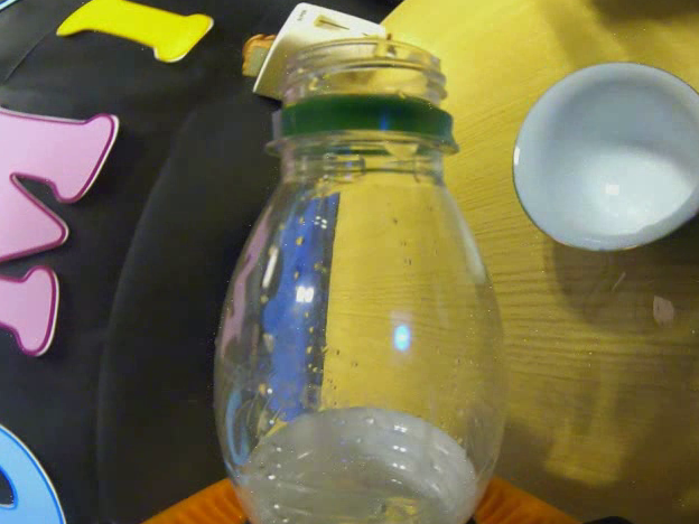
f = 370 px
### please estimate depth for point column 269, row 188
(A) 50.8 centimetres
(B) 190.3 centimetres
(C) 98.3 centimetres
A

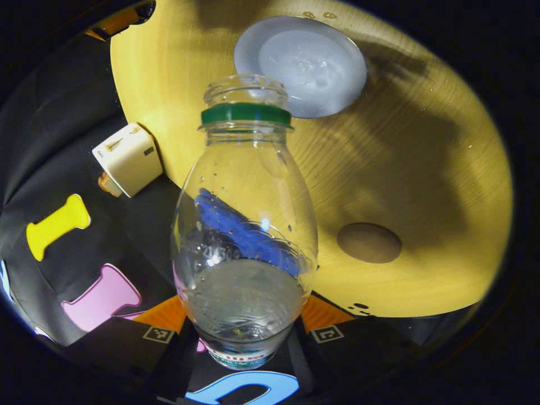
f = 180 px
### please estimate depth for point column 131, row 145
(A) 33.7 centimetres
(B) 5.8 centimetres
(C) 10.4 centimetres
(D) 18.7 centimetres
A

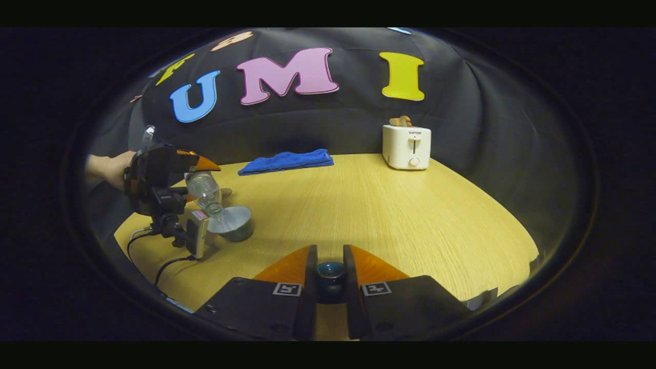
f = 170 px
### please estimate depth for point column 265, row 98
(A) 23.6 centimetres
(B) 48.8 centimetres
B

